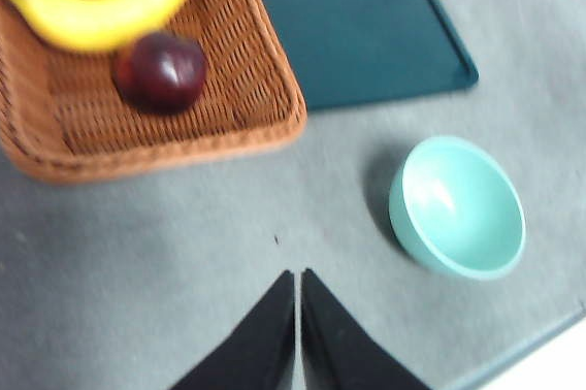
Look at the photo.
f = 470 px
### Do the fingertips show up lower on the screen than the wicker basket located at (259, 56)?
yes

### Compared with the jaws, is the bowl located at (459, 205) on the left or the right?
right

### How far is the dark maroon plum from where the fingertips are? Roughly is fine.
~225 mm

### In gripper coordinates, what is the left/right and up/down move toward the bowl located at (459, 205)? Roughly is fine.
right: 154 mm, down: 119 mm

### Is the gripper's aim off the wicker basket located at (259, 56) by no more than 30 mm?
no

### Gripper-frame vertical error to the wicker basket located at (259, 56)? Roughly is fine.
up: 27 mm

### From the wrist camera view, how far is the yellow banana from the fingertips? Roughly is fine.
~290 mm

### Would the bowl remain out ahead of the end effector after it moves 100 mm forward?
yes

